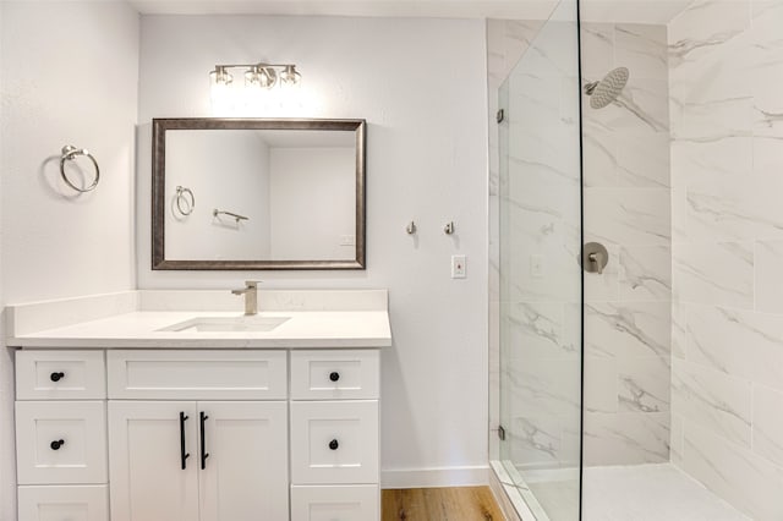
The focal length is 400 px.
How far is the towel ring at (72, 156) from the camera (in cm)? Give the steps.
Edge pixels: (79, 147), (79, 193)
Actual span: about 16.9 cm
Span in the image = 193 - 147 = 46 px
Depth = focal length * actual span / span in the image = 400 * 16.9 / 46 = 147.0 cm
